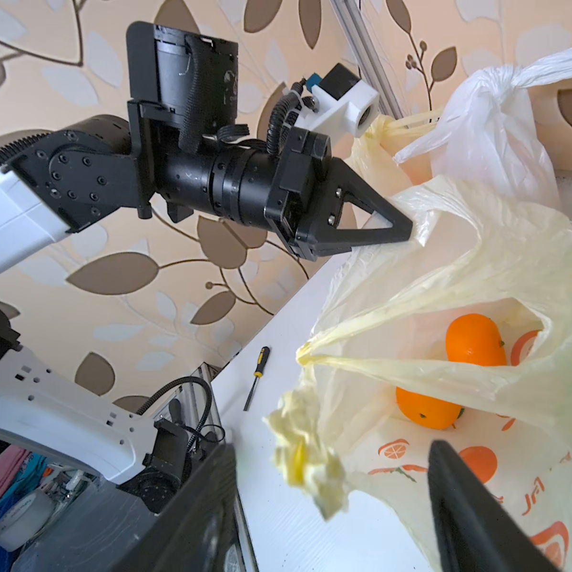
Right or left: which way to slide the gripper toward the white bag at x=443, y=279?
Right, I think.
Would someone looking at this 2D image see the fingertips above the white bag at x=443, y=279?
No.
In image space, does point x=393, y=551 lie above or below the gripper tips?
In the image, point x=393, y=551 is below the gripper tips.
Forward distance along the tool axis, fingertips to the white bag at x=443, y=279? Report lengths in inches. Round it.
5 inches in the pointing direction.
